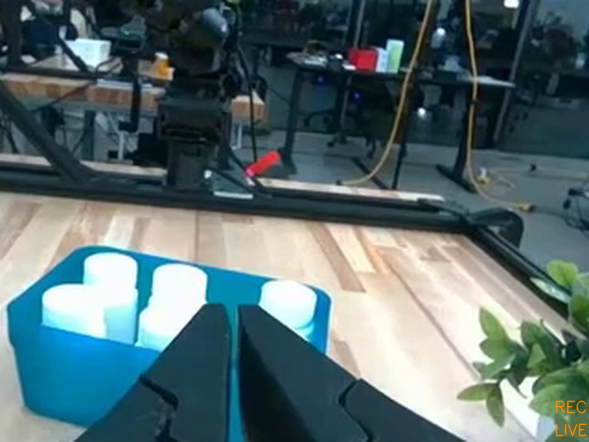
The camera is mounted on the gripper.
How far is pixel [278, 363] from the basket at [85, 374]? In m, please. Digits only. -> 0.27
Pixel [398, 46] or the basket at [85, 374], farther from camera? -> pixel [398, 46]
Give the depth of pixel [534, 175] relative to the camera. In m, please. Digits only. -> 4.53
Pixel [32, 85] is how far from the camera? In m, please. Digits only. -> 1.56
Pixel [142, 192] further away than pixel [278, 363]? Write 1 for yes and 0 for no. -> 1
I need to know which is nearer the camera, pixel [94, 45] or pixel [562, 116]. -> pixel [94, 45]
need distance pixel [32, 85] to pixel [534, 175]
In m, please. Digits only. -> 3.80
